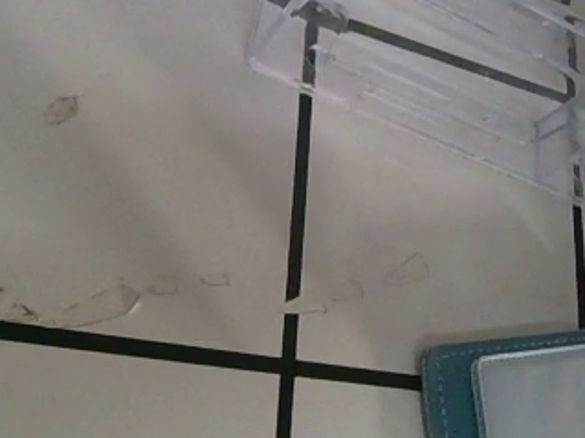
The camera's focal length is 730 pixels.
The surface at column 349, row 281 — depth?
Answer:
18.9 centimetres
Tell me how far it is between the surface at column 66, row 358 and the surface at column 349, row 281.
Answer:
7.4 centimetres
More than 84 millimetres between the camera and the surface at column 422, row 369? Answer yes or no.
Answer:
yes
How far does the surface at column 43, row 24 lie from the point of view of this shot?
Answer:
16.7 centimetres
